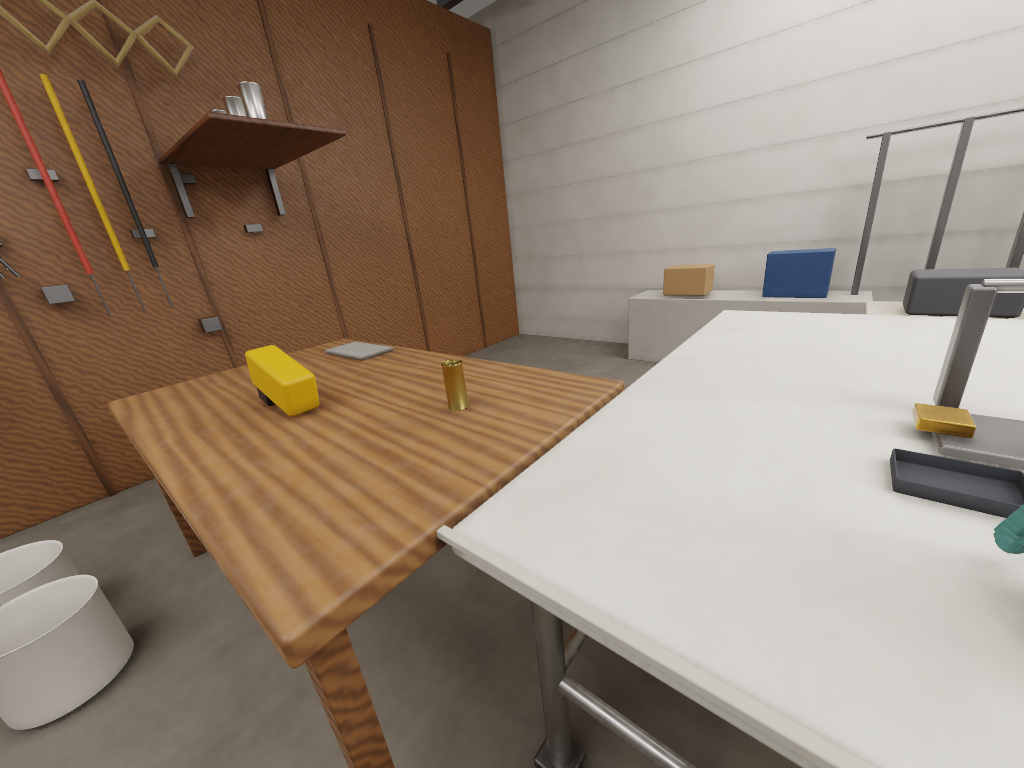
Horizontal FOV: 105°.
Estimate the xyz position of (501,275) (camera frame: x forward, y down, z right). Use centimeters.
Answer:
(483.4, -133.8, -13.0)

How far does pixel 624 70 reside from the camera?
348.5cm

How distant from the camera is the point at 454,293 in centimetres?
429.5

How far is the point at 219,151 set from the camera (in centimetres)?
220.3

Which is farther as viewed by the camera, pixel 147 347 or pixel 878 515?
pixel 147 347

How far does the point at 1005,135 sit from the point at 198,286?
5102mm

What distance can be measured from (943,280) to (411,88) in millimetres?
4046

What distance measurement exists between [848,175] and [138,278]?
477.5 cm

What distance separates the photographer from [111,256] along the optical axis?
7.422 feet

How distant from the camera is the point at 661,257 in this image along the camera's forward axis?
381.5 centimetres

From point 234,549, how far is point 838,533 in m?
0.999

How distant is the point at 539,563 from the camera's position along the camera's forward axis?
2.017ft

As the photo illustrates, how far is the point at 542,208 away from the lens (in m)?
4.448

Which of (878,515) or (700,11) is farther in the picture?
(700,11)

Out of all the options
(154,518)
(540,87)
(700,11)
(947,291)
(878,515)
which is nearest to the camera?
(878,515)

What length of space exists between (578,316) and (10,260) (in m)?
4.249

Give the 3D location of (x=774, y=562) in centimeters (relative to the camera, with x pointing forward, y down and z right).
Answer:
(57.3, 26.1, 38.4)

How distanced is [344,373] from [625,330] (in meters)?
3.351

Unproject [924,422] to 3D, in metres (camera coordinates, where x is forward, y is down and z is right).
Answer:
(0.803, 0.079, 0.846)

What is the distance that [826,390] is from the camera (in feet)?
3.542

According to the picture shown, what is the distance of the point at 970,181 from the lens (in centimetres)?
248.7

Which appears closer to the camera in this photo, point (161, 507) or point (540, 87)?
point (161, 507)

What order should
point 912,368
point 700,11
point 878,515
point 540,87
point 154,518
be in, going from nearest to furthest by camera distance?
point 878,515, point 912,368, point 154,518, point 700,11, point 540,87
